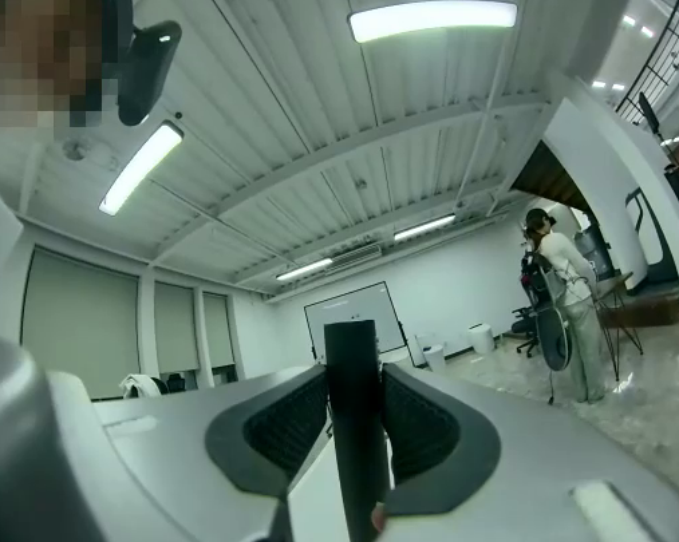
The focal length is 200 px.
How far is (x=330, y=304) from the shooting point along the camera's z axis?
2.781m

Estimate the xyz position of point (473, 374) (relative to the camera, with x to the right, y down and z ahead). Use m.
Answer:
(1.986, 1.577, 2.490)

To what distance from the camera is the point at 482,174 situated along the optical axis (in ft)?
9.032

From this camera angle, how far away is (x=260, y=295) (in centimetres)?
494.7

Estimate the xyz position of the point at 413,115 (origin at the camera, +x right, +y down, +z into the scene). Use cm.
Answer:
(69.8, -154.4, 163.0)

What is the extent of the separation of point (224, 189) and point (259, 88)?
115.0 cm

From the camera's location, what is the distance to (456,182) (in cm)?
284.1

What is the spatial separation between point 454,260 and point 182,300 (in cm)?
542.3

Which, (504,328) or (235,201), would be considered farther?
(504,328)

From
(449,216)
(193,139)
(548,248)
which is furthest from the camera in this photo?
(449,216)

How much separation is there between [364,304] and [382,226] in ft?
4.572

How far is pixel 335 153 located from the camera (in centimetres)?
177.9

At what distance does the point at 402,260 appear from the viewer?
4.421 meters

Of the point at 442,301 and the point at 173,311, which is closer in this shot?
the point at 173,311

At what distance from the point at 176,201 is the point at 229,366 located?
10.528 feet

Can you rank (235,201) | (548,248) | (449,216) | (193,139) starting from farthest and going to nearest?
(449,216) → (235,201) → (193,139) → (548,248)

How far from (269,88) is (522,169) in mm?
3856

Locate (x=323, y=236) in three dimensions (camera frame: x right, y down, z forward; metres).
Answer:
(-0.286, -0.612, 3.540)

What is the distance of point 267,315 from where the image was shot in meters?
4.879

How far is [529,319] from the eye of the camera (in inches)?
86.74

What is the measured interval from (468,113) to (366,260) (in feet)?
10.502

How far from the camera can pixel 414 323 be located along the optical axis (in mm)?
4049

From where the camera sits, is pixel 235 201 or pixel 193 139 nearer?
pixel 193 139
